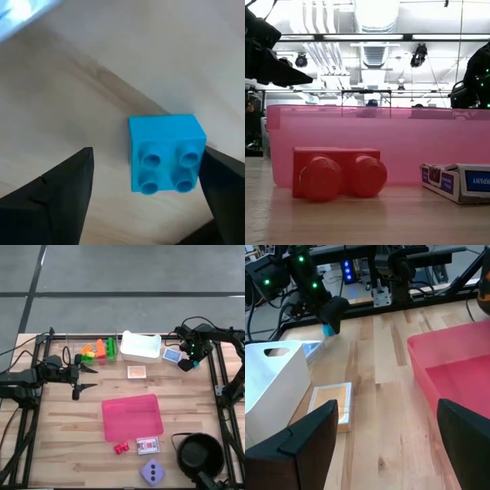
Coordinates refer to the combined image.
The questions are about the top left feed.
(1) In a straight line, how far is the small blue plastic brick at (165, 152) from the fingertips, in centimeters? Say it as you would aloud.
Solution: One centimetre
